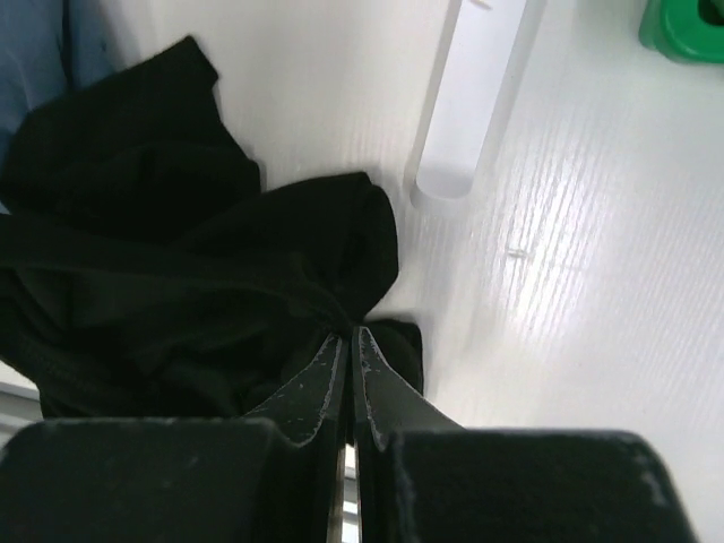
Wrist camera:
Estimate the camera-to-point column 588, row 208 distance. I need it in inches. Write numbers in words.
Nine inches.
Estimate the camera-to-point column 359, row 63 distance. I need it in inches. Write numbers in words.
Nine inches.
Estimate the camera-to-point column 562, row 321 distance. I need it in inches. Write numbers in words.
Ten inches.
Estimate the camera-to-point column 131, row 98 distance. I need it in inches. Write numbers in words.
Nine inches.
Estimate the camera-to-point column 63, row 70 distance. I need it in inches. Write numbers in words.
Nine inches.
